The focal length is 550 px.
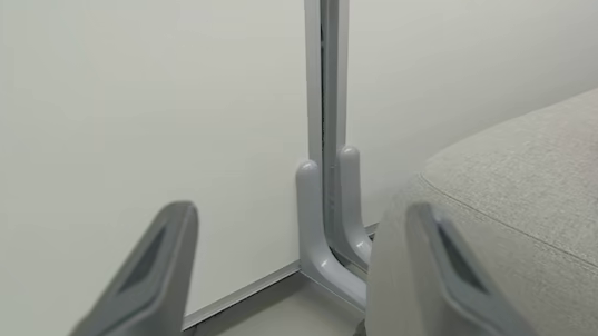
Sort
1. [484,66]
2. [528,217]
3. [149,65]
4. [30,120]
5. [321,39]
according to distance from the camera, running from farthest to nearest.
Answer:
[484,66]
[321,39]
[149,65]
[30,120]
[528,217]

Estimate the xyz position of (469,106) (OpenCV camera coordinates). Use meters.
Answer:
(0.310, -0.112, 0.976)

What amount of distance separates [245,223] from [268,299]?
19.1cm

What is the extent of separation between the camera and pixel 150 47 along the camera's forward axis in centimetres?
58.5

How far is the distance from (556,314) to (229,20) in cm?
45.5

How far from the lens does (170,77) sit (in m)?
0.611

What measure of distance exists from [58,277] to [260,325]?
1.062 feet

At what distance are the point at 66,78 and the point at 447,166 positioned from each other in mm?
385

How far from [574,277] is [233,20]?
44.6cm

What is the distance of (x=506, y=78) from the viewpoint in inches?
39.72

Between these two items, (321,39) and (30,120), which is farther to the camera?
(321,39)

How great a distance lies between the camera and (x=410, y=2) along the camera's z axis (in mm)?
795

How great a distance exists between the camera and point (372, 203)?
90.8cm

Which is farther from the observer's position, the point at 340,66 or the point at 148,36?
the point at 340,66

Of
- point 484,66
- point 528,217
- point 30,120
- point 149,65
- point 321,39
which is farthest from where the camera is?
point 484,66

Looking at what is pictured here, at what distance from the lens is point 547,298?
0.399 metres

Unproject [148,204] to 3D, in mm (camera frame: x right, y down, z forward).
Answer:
(-174, 42, 644)

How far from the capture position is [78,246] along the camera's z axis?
0.610 metres

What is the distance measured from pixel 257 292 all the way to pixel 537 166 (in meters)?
0.536

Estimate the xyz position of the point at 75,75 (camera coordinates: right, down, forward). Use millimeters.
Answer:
(-220, -92, 547)

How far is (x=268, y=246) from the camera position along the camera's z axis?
2.590ft

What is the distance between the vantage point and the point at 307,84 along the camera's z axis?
0.734 m

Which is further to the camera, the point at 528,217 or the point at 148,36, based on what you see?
the point at 148,36
